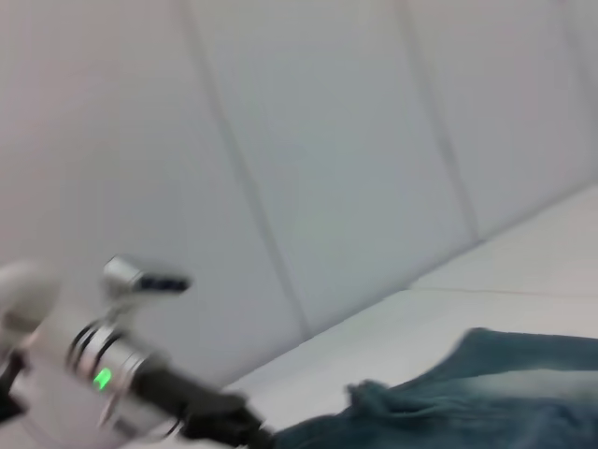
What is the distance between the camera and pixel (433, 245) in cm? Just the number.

105.6

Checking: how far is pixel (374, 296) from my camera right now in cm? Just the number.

100.8

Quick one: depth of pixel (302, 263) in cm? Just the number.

96.0

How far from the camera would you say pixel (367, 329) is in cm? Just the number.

86.4

